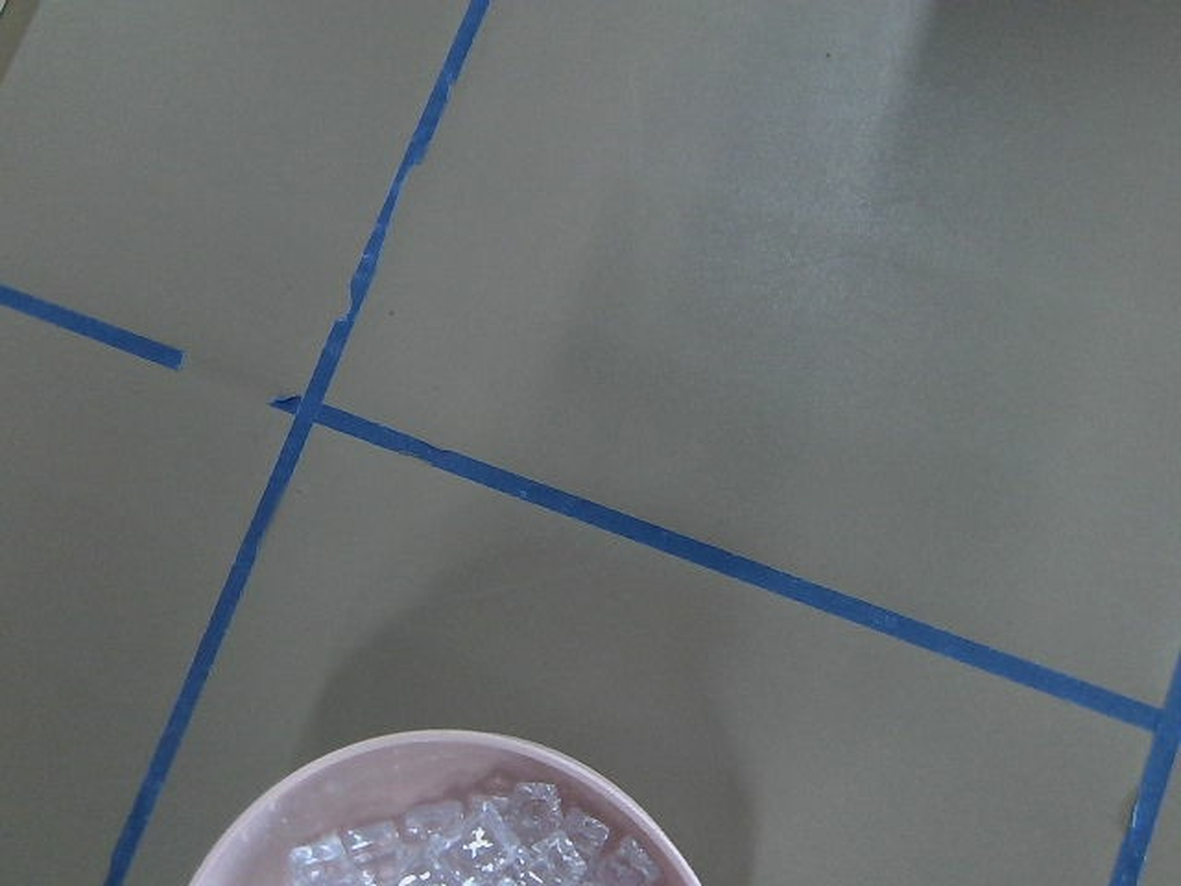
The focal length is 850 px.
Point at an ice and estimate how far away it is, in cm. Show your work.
Pixel: (536, 803)
Edge pixels: (534, 783), (534, 842)
Span in pixels = 842 - 783 = 59 px
Real span: about 2.3 cm
Depth = focal length * real span / span in pixels = 850 * 2.3 / 59 = 33.1 cm
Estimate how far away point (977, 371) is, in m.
0.38
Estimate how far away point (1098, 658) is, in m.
0.36
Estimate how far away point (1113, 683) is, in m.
0.36
